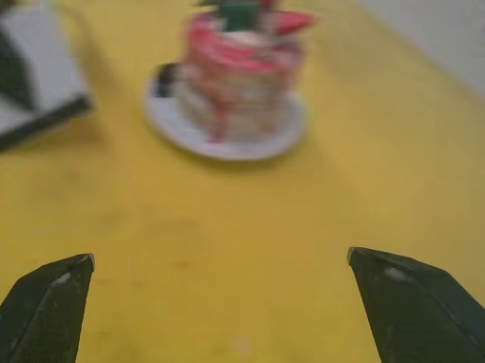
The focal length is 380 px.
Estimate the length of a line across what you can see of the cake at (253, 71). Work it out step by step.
True size ≈ 7.2 cm
Edge pixels: (185, 56), (294, 81)
Size in pixels = sqrt((294 - 185)^2 + (81 - 56)^2) = 112 px
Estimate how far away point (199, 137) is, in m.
0.253
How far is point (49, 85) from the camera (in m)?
0.228
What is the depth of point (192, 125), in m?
0.260
